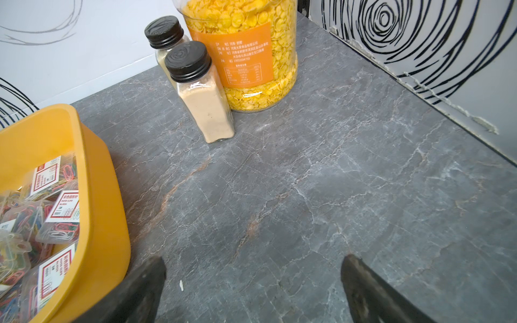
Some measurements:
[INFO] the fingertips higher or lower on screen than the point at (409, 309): Higher.
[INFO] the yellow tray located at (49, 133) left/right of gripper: Left.
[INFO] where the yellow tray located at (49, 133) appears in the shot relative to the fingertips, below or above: Above.
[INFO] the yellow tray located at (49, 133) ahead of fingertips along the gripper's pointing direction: 16.7 cm.
